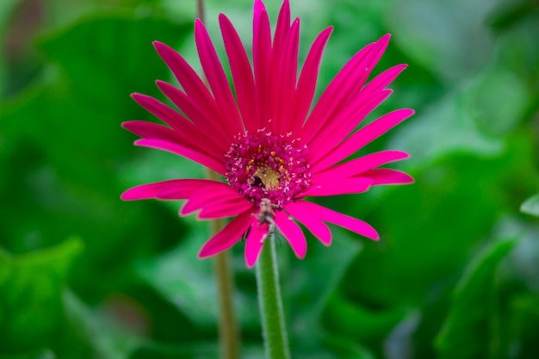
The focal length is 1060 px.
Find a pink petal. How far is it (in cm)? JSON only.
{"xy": [240, 73], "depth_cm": 29.7}
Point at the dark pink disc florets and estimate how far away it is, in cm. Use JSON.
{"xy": [268, 167], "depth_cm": 32.4}
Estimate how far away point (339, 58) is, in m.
0.448
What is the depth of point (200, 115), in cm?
28.9
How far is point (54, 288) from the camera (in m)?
0.353
